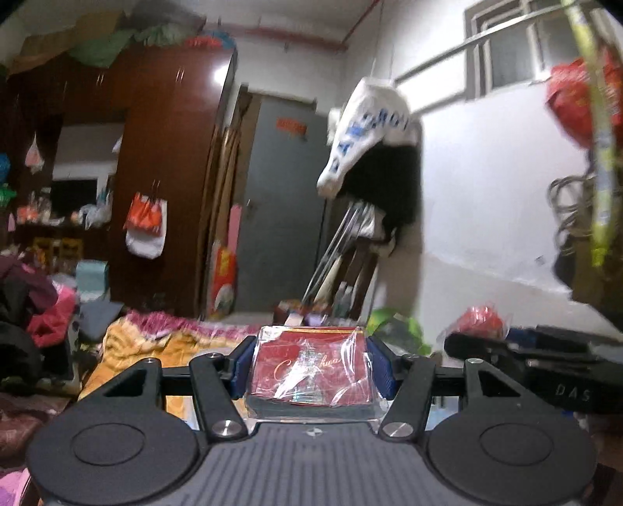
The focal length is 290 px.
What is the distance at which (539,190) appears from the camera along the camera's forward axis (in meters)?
0.641

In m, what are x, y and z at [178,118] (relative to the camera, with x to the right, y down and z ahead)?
(-1.056, -1.243, 1.879)

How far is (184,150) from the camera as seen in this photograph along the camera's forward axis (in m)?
1.968

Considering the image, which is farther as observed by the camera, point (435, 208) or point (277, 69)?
point (277, 69)

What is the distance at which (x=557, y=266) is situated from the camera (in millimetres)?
434

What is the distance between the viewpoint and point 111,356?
85.0 centimetres

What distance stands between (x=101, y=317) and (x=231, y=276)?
151.7cm

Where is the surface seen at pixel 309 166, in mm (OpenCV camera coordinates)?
(-22, -1015, 2571)

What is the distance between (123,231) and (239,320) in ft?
4.241

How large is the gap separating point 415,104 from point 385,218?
685 millimetres

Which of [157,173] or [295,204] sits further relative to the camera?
[295,204]

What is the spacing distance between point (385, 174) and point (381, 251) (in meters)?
0.408

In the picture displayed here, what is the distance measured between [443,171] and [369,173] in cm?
32.8

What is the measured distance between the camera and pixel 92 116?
178.0 cm

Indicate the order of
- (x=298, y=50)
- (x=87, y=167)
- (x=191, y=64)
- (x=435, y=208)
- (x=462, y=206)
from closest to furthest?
1. (x=462, y=206)
2. (x=435, y=208)
3. (x=191, y=64)
4. (x=87, y=167)
5. (x=298, y=50)

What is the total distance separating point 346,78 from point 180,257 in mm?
2269

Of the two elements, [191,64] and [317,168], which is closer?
[191,64]

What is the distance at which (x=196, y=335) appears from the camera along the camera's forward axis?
1.087 metres

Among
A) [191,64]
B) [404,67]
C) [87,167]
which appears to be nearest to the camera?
[404,67]

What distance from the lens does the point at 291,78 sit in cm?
247.4

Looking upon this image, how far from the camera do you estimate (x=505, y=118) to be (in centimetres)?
74.2

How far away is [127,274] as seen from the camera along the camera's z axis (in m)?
2.048

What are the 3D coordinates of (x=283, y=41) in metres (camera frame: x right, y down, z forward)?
(-0.293, -2.454, 2.294)
